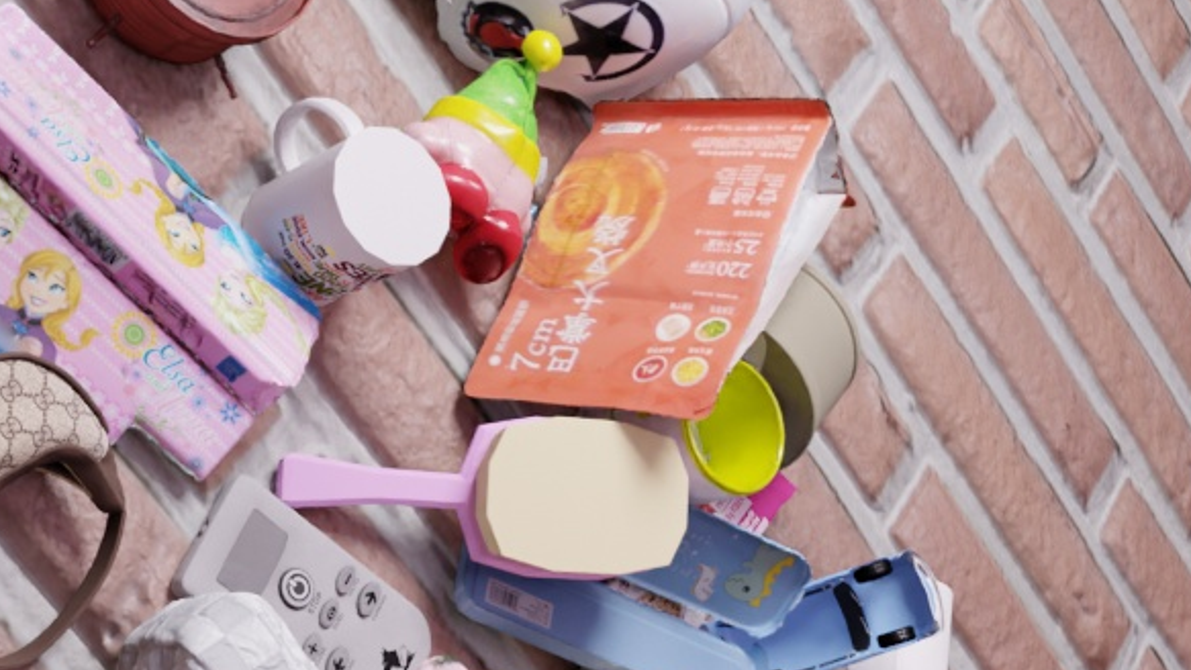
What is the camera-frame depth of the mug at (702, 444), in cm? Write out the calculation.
Edges: (616, 419), (753, 364)
Actual size parallel to the image plane ~ 8.9 cm
Apparent size = sqrt((753 - 616)**2 + (419 - 364)**2) = 148 px
Focal length ~ 1870 px
Distance = focal length * actual size / apparent size = 1870 * 8.9 / 148 = 112.5 cm
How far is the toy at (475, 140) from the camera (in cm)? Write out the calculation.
Edges: (533, 29), (490, 283)
Actual size parallel to the image plane ~ 15.0 cm
Apparent size = sqrt((533 - 490)**2 + (283 - 29)**2) = 258 px
Distance = focal length * actual size / apparent size = 1870 * 15.0 / 258 = 108.7 cm
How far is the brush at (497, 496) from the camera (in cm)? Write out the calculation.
Edges: (277, 496), (688, 496)
Actual size parallel to the image plane ~ 22.4 cm
Apparent size = 688 - 277 = 411 px
Distance = focal length * actual size / apparent size = 1870 * 22.4 / 411 = 101.9 cm
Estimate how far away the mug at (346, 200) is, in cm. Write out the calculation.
Edges: (282, 112), (428, 259)
Actual size parallel to the image plane ~ 11.1 cm
Apparent size = sqrt((428 - 282)**2 + (259 - 112)**2) = 207 px
Distance = focal length * actual size / apparent size = 1870 * 11.1 / 207 = 100.3 cm
